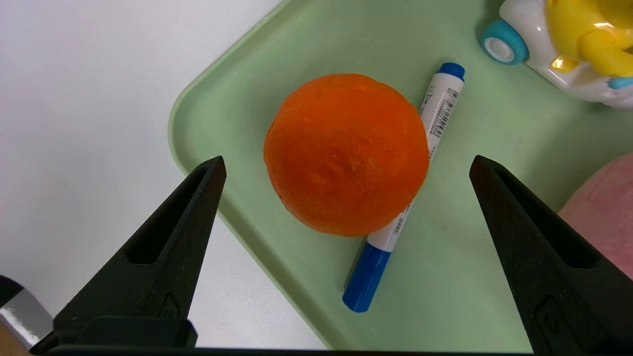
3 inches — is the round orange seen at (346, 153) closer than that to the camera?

no

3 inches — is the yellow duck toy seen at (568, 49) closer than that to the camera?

no

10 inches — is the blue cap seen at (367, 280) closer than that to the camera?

yes

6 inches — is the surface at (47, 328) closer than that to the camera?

no

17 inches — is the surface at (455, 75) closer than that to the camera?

yes

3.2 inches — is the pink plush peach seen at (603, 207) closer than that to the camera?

no

